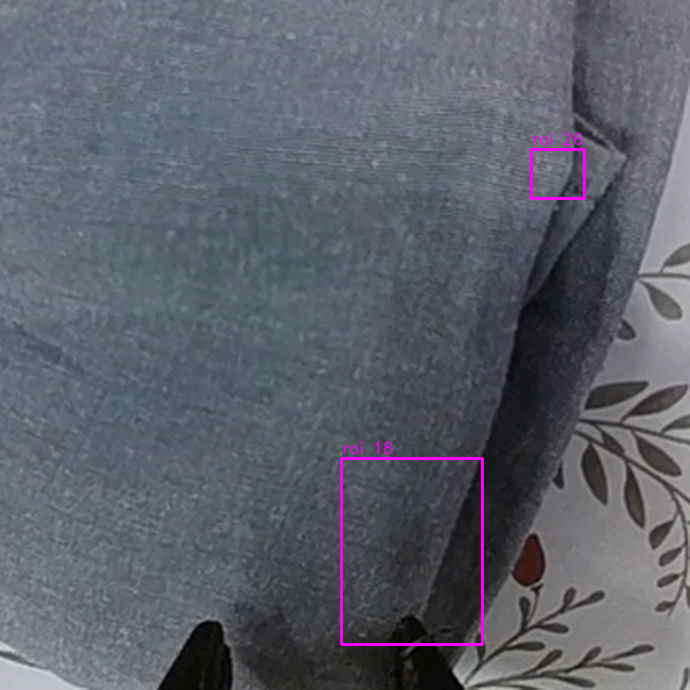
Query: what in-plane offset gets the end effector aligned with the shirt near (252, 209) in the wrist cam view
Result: 0.7 cm to the left, then 5.7 cm up
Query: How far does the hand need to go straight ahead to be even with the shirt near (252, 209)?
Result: about 2.6 cm
